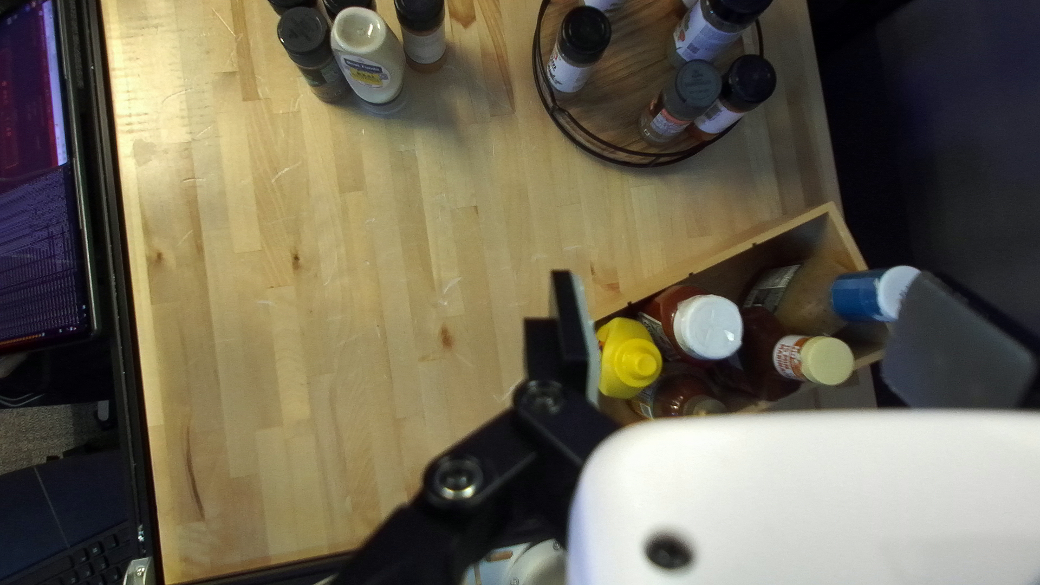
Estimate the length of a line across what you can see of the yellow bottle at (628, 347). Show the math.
Physical size ~ 6.7 cm
Opposite edges: (627, 318), (632, 397)
Size in pixels = sqrt((632 - 627)**2 + (397 - 318)**2) = 79 px
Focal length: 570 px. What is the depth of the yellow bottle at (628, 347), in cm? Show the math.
Distance = focal length * physical size / size in pixels = 570 * 6.7 / 79 = 48.3 cm
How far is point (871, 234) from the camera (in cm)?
81.5
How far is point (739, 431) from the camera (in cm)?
9.0
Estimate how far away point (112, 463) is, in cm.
75.3
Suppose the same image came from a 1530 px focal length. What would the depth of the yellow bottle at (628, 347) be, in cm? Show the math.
Distance = focal length * physical size / size in pixels = 1530 * 6.7 / 79 = 129.8 cm
